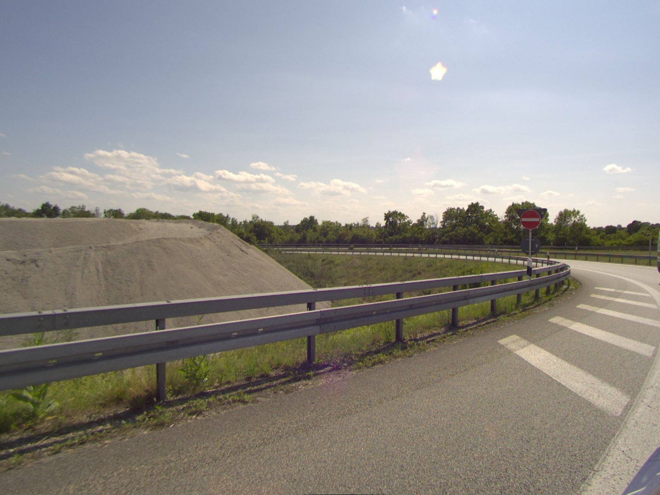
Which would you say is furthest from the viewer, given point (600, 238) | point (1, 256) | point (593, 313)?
point (600, 238)

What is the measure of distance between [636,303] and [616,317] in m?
2.98

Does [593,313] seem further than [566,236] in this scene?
No

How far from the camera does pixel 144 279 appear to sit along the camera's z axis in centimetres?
3205

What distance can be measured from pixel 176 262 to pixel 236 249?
336 inches

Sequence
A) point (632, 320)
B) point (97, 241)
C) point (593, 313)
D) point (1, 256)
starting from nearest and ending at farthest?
point (632, 320), point (593, 313), point (1, 256), point (97, 241)

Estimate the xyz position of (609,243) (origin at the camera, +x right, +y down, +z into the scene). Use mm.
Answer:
(48489, -655, 69293)

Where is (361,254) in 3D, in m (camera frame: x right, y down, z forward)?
(5.75, 1.15, 72.99)

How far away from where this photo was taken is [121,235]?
42431 millimetres

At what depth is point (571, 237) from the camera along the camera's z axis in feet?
243

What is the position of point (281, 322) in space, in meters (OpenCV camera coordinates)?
(-4.06, 6.19, 35.18)

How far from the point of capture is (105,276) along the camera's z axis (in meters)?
31.6

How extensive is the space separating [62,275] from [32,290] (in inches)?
84.3

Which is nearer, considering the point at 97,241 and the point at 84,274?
the point at 84,274

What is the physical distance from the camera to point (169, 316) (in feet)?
98.1

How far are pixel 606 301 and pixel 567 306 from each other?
1.67 metres

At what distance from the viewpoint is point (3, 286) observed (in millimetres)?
28549

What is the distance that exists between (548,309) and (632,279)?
1311 cm

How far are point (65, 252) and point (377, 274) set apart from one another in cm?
3949

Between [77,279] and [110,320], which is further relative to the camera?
[77,279]

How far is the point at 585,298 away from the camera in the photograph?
484 inches

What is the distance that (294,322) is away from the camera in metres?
36.4

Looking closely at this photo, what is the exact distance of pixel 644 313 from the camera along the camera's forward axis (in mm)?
9156
